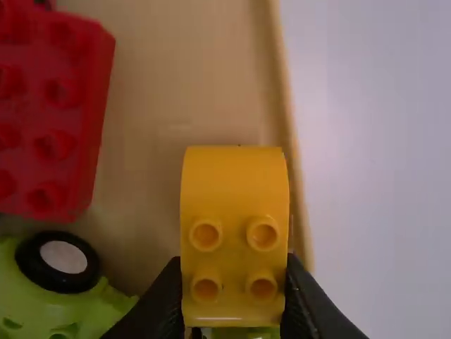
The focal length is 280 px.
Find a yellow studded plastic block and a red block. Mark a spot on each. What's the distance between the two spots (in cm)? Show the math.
Yellow studded plastic block: at (235, 193), depth ≈ 8.3 cm
Red block: at (57, 54), depth ≈ 8.3 cm
Difference in the image plane ≈ 6.9 cm
Depth difference = 8.3 − 8.3 = 0.0 cm
Total distance = √(difference in the image plane² + depth difference²) = √(6.9² + 0.0²) = 6.9 cm
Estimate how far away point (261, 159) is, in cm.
9.0
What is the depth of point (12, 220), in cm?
11.0
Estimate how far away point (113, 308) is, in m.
0.10
